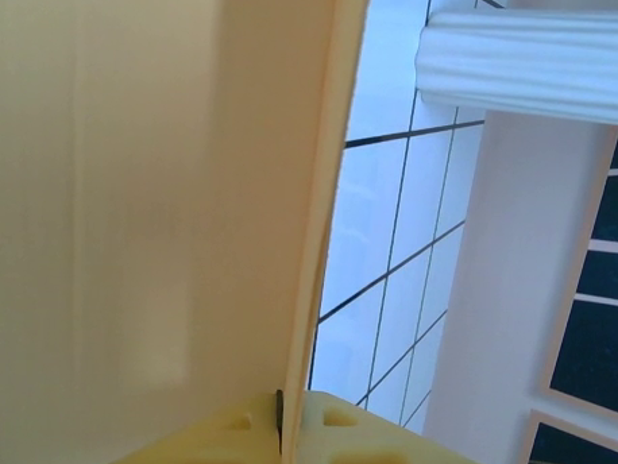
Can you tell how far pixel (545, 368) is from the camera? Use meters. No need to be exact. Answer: I'd say 0.58 m.
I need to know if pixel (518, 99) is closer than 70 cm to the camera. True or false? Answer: True
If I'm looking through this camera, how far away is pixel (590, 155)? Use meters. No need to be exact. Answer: Around 0.52 m.
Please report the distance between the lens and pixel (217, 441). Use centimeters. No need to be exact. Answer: Approximately 7 cm.
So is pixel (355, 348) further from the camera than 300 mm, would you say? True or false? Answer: True
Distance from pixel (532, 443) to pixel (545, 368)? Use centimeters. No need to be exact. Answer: The distance is about 9 cm.
